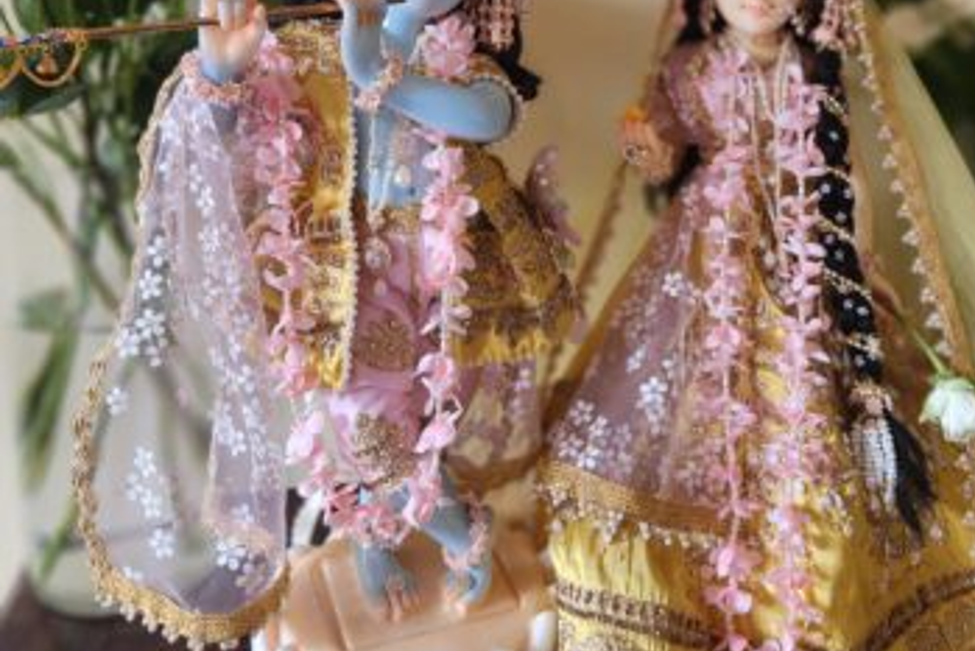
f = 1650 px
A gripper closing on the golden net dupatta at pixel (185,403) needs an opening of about 6 cm.
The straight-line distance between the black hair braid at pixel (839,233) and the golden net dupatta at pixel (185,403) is 24 cm.
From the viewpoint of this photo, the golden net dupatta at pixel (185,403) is 58 cm away.
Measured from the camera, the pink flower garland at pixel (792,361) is 60 cm away.
